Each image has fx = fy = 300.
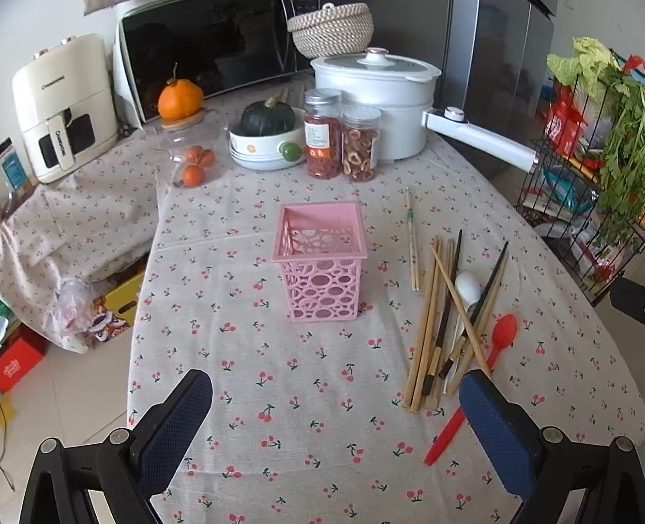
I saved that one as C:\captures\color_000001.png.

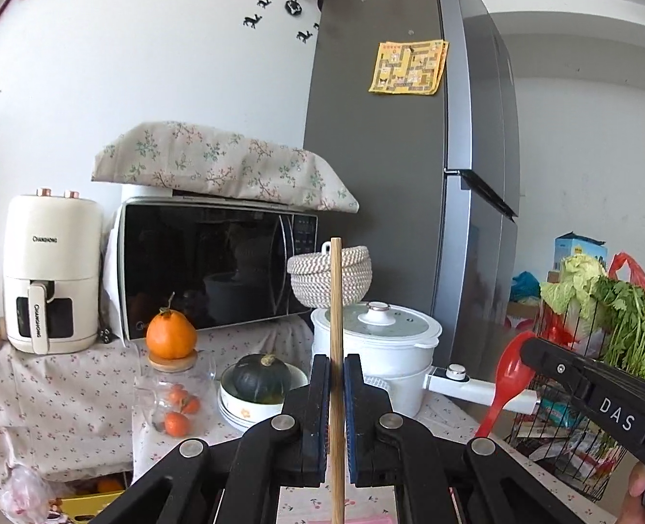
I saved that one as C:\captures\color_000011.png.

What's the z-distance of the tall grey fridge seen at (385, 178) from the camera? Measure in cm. The depth is 80.7 cm.
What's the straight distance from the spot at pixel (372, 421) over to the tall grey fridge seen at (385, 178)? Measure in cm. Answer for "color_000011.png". Around 80.2 cm.
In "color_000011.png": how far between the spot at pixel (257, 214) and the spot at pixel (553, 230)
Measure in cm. The distance is about 310.5 cm.
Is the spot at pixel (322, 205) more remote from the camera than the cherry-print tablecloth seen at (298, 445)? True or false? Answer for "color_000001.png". true
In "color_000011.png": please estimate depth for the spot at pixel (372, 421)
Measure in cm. It's roughly 7.5 cm from the lens.
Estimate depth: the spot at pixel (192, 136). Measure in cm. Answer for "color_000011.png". Around 47.4 cm.
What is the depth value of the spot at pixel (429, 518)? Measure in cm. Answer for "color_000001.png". 16.4 cm from the camera.
